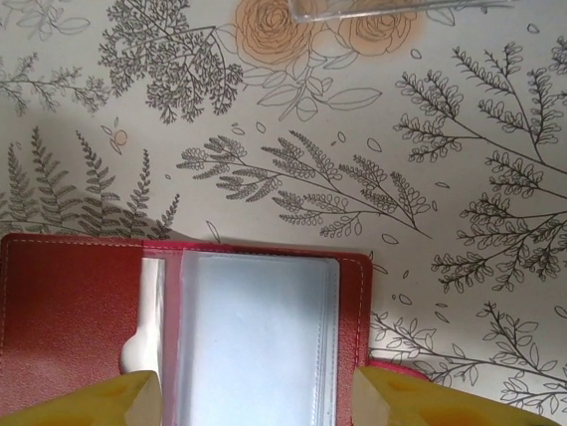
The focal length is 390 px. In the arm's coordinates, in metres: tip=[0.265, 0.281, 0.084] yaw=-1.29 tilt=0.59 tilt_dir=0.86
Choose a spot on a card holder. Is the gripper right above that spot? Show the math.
Card holder: pixel (230, 348)
Where the gripper would land: (312, 332)
Offset right in the picture: about -0.037 m
Offset up in the picture: about -0.010 m
Picture right, in the arm's axes = (cos(yaw), sin(yaw)) = (cos(-1.29), sin(-1.29)) = (0.277, -0.961)
Picture up, in the arm's axes = (-sin(yaw), cos(yaw)) = (0.961, 0.277)
Move = offset right * picture right + offset up * picture up = -0.037 * (0.277, -0.961) + (-0.010) * (0.961, 0.277) = (-0.020, 0.033) m
Target = tip + move = (0.265, 0.281) + (-0.020, 0.033) = (0.245, 0.314) m
Distance to move = sqrt((-0.020)^2 + 0.033^2) = 0.039 m
Lined up (within 0.02 m)? 0.039 >= 0.02, so no
